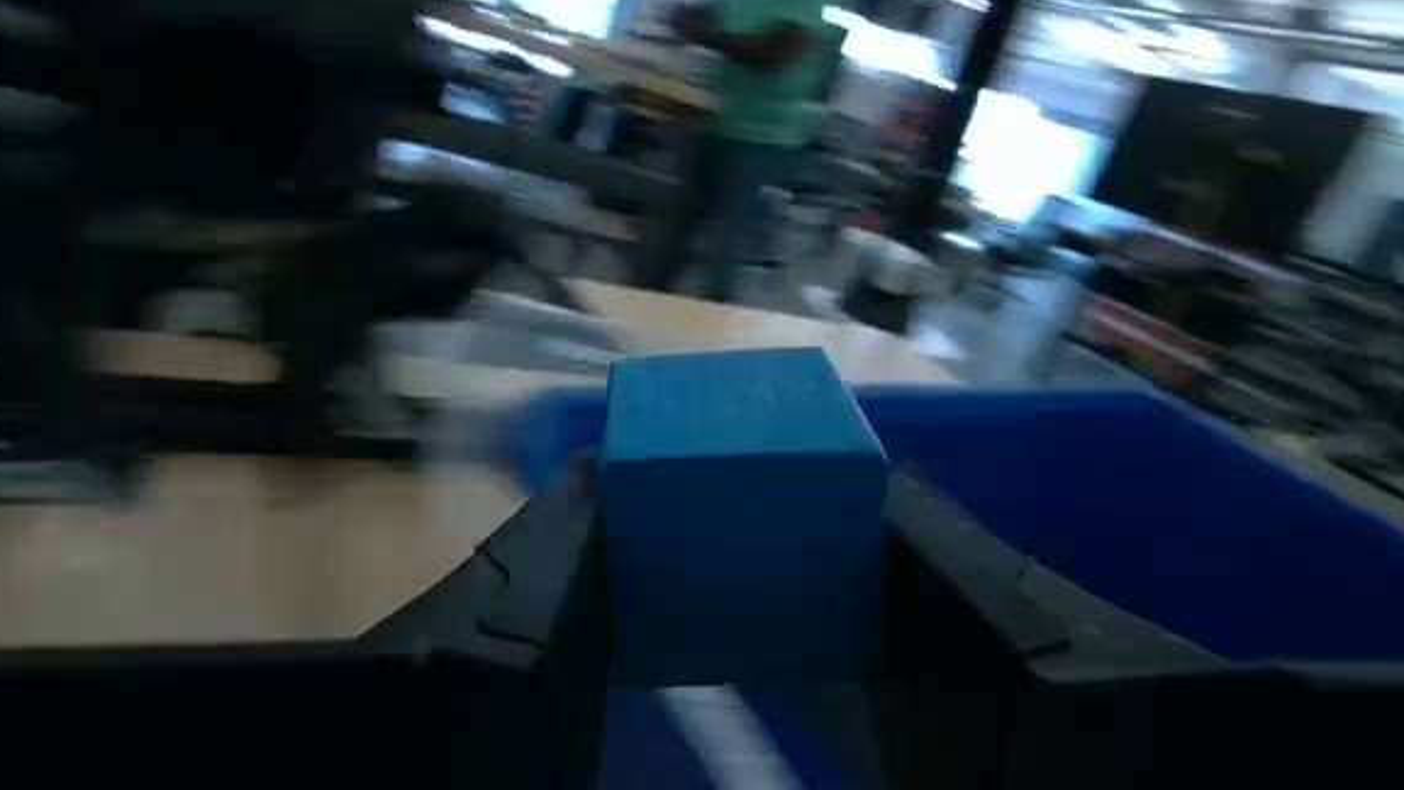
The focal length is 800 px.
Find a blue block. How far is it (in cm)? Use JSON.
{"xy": [747, 469], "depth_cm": 8.5}
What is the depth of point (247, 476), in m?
0.565
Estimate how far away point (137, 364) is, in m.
0.613
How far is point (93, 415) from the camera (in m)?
0.533
